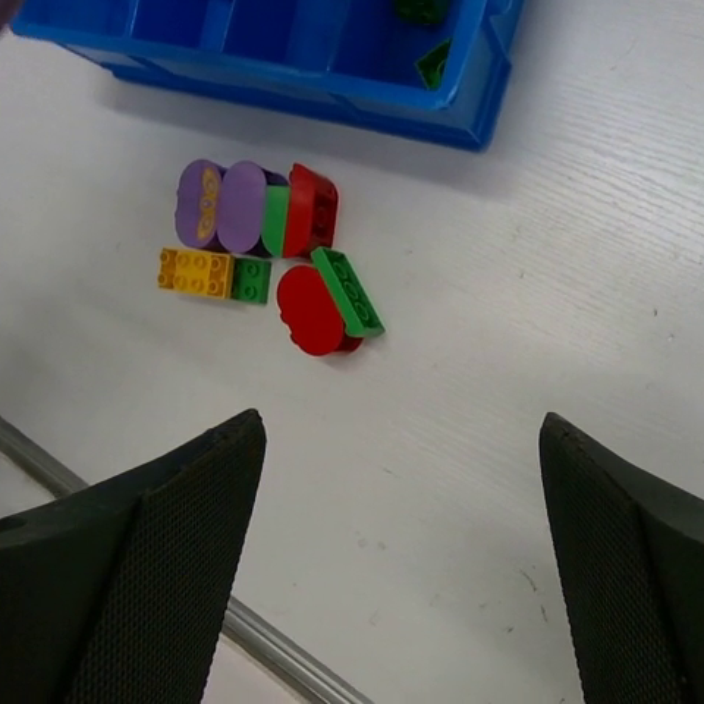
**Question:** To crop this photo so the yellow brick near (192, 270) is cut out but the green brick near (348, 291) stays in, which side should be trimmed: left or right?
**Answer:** left

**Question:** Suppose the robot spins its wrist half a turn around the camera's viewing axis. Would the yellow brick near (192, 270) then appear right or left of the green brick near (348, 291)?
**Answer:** right

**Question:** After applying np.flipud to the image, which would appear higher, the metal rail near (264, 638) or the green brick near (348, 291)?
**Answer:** the metal rail

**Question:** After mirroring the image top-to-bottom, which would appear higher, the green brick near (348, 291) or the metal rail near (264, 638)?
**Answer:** the metal rail

